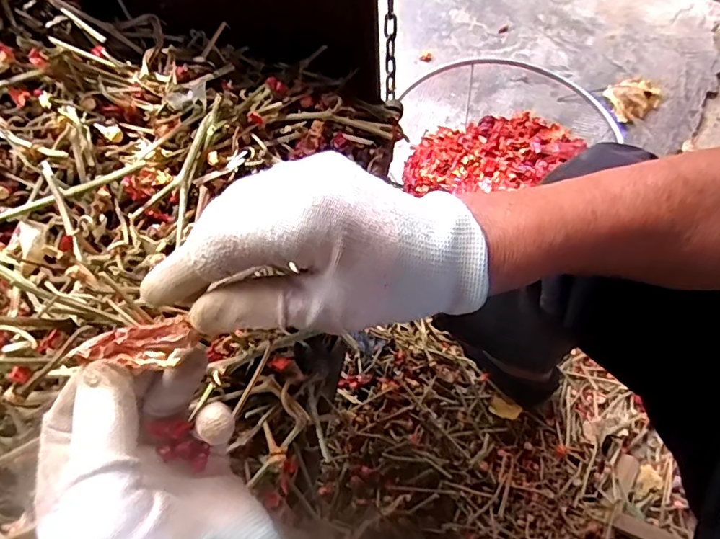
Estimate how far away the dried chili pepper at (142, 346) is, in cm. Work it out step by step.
Edge pixels: (67, 357), (194, 329)
Physical size ≈ 5.4 cm
Apparent size = √((194 − 67)² + (357 − 329)²) = 130 px
Focal length ≈ 500 px
Depth = focal length × physical size ÷ apparent size = 500 × 5.4 ÷ 130 = 20.8 cm
